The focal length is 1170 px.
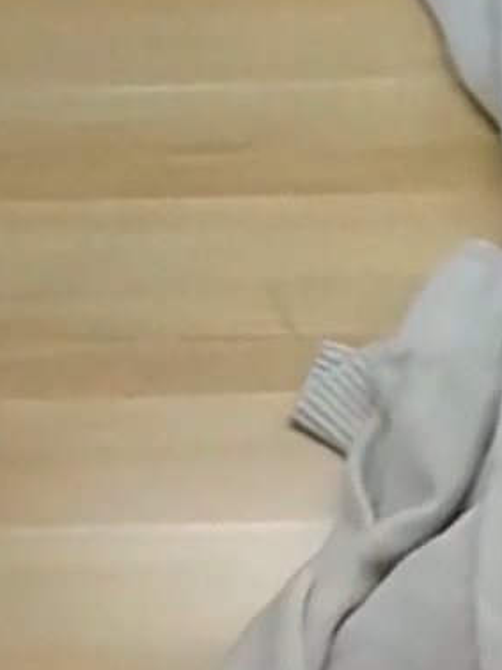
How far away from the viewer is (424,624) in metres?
0.513

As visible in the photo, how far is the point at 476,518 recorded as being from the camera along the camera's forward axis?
20.41 inches

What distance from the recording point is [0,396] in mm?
680

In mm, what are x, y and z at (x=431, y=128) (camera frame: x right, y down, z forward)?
(117, -131, 765)

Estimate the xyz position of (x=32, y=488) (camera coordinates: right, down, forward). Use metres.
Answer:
(-0.122, 0.087, 0.670)

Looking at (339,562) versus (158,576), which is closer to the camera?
(339,562)

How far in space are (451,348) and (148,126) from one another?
0.809 ft

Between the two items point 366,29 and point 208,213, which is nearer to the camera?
point 208,213

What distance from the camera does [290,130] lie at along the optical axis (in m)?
0.766

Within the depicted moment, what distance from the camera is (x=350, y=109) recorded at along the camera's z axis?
764 millimetres

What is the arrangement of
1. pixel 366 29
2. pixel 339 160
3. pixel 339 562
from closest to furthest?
pixel 339 562 < pixel 339 160 < pixel 366 29

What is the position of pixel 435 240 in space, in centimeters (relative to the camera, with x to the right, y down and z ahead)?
(11.2, -5.7, 71.5)

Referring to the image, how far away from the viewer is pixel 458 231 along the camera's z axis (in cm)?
71.6

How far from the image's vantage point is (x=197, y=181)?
76.7 cm

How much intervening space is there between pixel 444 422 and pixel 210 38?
1.198 feet

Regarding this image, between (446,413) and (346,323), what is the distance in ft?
0.419

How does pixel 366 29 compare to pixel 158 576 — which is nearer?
pixel 158 576

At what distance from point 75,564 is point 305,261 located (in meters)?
0.223

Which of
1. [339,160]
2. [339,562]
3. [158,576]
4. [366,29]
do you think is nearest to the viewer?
[339,562]

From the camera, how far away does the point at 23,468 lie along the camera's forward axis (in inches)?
26.36

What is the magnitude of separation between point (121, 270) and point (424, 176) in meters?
0.207

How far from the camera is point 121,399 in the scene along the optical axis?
68.4cm

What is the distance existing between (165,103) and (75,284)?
0.125m
